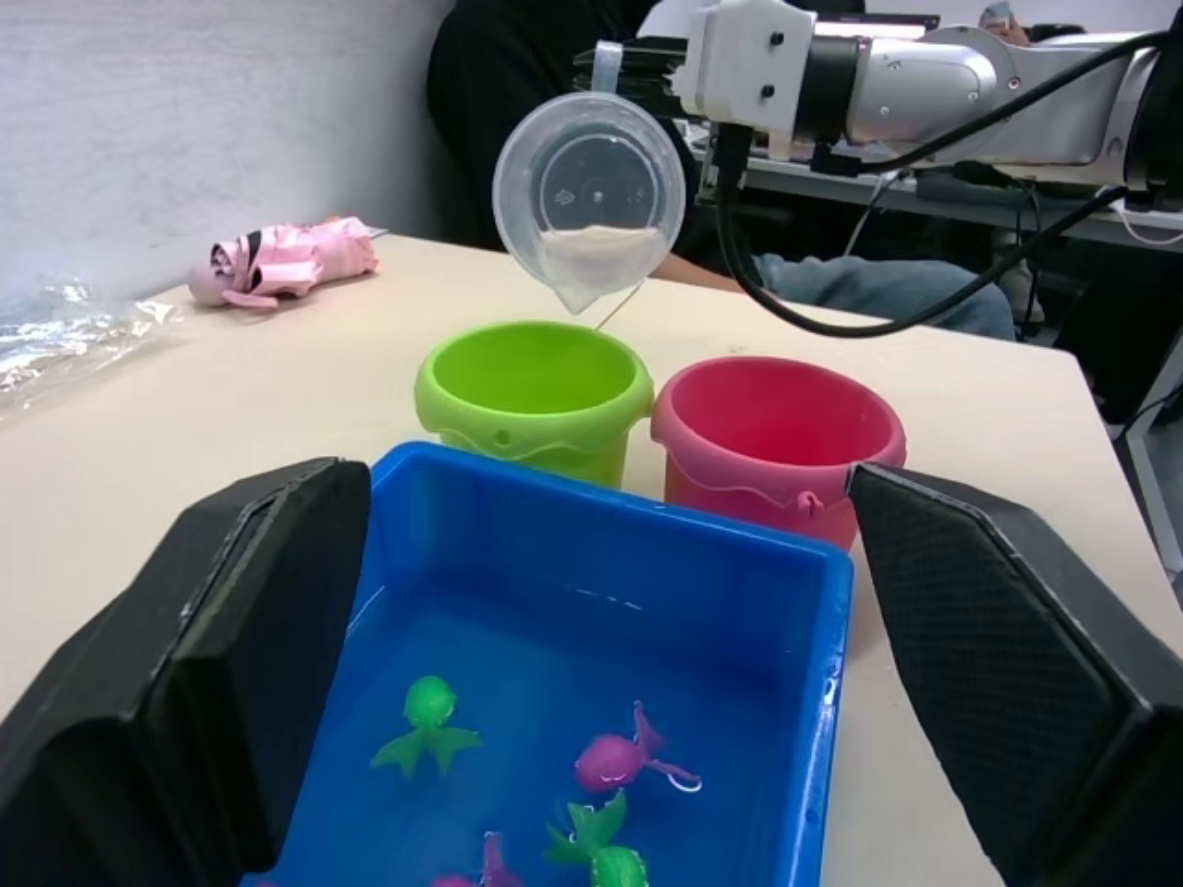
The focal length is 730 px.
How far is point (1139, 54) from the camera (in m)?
0.277
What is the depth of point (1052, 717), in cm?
6.2
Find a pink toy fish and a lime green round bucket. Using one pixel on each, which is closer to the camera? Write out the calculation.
Pink toy fish: pixel (610, 765), depth ~ 24.9 cm
Lime green round bucket: pixel (568, 420), depth ~ 33.1 cm
Depths: 24.9 < 33.1
Closer to the camera: pink toy fish
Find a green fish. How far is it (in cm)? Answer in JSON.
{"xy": [429, 706], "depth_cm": 26.9}
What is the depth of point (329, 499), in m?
0.083
